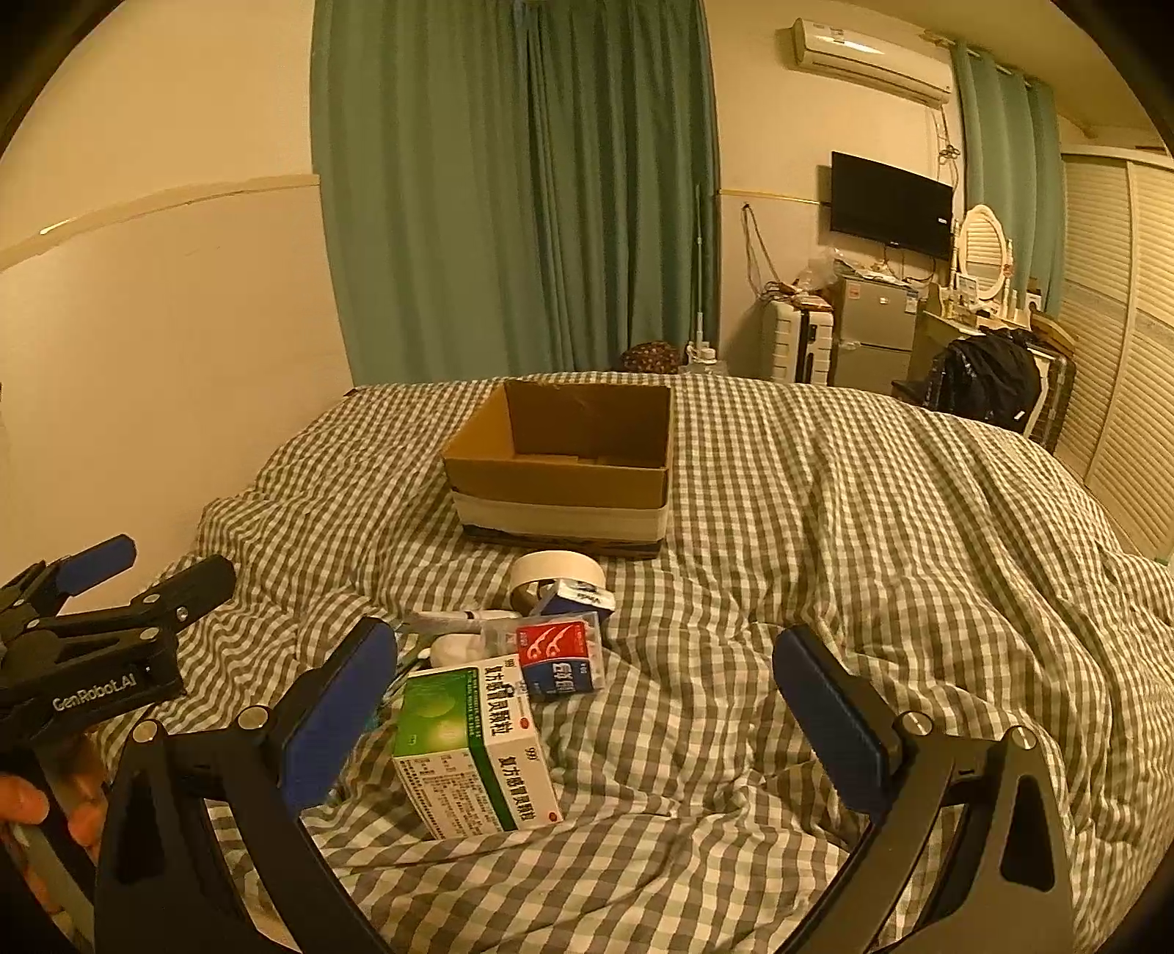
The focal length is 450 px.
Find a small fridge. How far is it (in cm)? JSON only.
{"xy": [874, 312], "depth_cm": 160.2}
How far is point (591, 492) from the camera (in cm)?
41.7
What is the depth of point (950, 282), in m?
1.61
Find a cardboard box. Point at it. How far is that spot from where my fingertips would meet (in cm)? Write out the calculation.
Where the fingertips would meet: pixel (590, 616), depth: about 12.9 cm
Cardboard box: pixel (548, 481), depth: about 41.7 cm
Forward = object depth - fingertip depth = 41.7 - 12.9 = 28.8 cm
Right of the fingertips: about -3.6 cm
Down from the fingertips: about -4.6 cm
Total distance = sqrt(forward^2 + right^2 + down^2) = sqrt(28.8^2 + (-3.6)^2 + (-4.6)^2) = 29.4 cm
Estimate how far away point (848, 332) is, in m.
1.67
